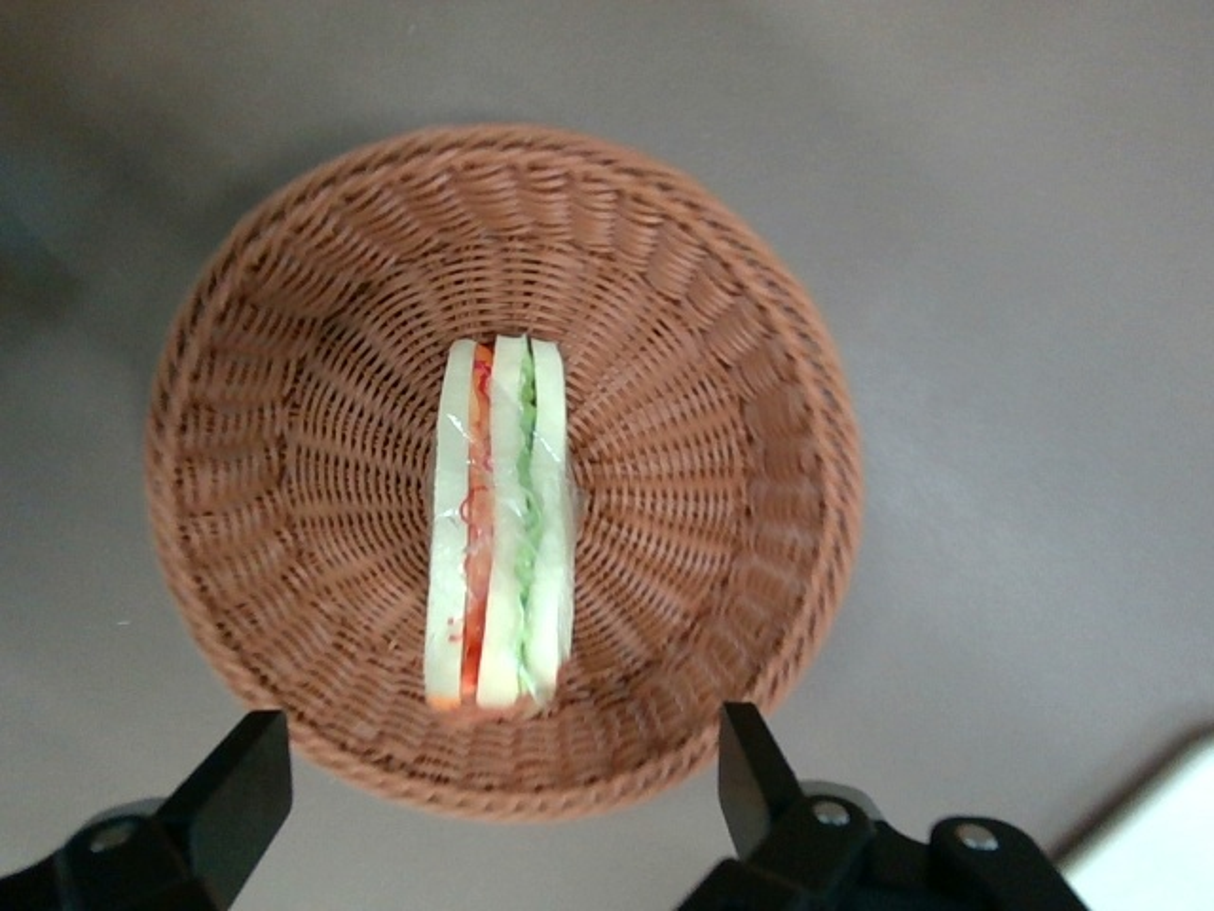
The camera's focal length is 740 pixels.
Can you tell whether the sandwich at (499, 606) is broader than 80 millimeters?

No

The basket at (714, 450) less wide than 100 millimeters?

No

